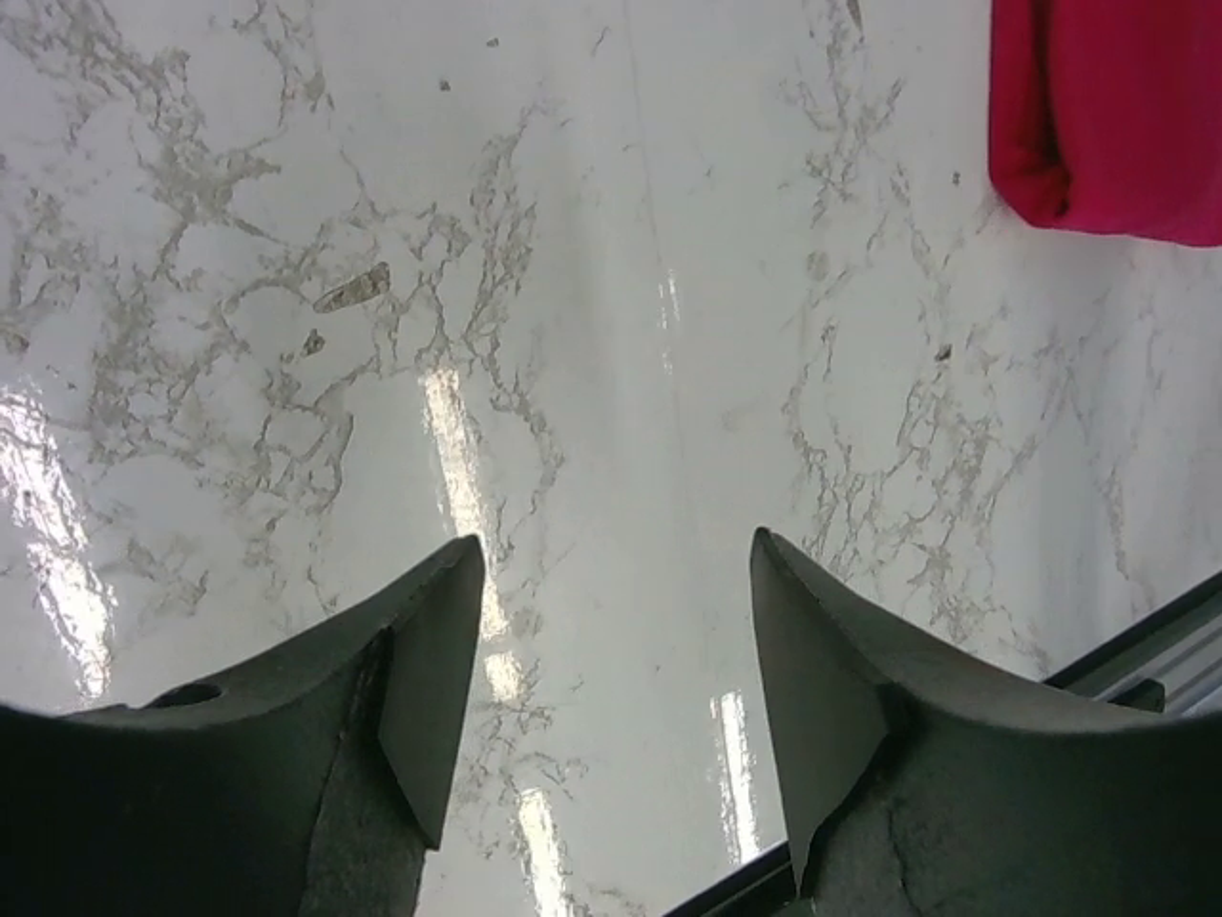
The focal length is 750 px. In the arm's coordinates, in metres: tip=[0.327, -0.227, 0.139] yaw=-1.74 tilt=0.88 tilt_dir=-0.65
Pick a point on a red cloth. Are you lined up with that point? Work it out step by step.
Red cloth: at (1104, 94)
Where the gripper would land if it went straight down: (441, 475)
Error right in the picture ≈ 0.299 m
Error up in the picture ≈ 0.162 m
Picture right, in the arm's axes = (cos(yaw), sin(yaw)) = (cos(-1.74), sin(-1.74)) = (-0.168, -0.986)
Picture up, in the arm's axes = (-sin(yaw), cos(yaw)) = (0.986, -0.168)
Move = error right × picture right + error up × picture up = 0.299 × (-0.168, -0.986) + 0.162 × (0.986, -0.168) = (0.110, -0.322) m
Goal = tip + move = (0.327, -0.227) + (0.110, -0.322) = (0.437, -0.549) m
Length of the move = √(0.110² + (-0.322)²) = 0.340 m
Lined up (within 0.02 m)? 0.340 ≥ 0.02, so no
